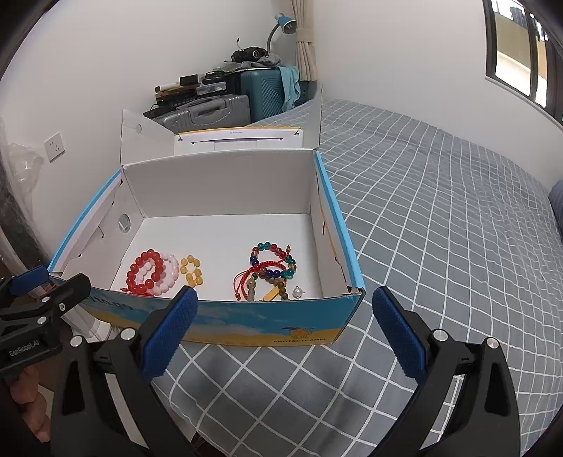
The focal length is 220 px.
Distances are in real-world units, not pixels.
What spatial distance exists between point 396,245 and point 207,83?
3.353 feet

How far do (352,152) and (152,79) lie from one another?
903 mm

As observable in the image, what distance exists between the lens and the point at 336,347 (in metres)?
0.211

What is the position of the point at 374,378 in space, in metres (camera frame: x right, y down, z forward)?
(0.093, 0.160, 0.178)

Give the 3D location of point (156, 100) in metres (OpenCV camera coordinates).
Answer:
(-0.592, -0.581, 0.714)

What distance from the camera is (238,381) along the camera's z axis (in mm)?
180

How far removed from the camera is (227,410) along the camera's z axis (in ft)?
0.510

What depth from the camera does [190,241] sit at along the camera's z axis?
32.5 centimetres

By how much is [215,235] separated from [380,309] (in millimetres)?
289

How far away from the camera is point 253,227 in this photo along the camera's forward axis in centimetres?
35.0

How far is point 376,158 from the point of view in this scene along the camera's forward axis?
0.619 meters

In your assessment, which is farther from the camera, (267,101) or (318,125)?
(267,101)

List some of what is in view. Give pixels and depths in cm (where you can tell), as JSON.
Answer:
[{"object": "pale pink bead bracelet", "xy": [169, 272]}, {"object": "open cardboard box", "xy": [246, 325], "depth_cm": 16.4}, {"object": "bed", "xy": [440, 229], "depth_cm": 36.0}, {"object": "red bead bracelet", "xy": [146, 272]}, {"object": "yellow bead bracelet", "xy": [192, 270]}]

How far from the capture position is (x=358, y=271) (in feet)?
0.490

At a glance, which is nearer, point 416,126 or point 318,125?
point 318,125

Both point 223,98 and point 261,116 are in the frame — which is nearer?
point 223,98

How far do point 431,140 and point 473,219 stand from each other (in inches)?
21.24

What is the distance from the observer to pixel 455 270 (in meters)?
0.276
